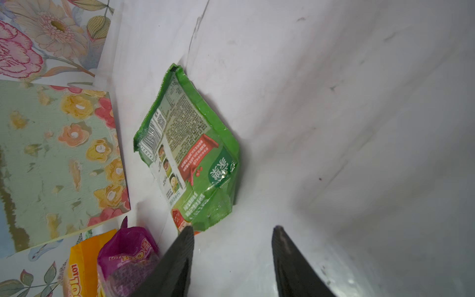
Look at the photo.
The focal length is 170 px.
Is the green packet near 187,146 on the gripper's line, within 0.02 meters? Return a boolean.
False
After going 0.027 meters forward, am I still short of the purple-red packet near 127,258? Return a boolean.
True
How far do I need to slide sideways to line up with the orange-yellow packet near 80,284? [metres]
left 0.242
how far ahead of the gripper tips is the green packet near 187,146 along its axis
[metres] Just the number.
0.073
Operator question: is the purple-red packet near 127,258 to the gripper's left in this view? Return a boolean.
True
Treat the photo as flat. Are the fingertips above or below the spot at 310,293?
Above
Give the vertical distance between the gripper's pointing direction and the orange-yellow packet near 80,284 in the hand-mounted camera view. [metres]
down 0.227
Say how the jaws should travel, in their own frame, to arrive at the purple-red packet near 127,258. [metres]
left 0.126; down 0.127; forward 0.062
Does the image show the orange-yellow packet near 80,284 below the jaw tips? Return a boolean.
True
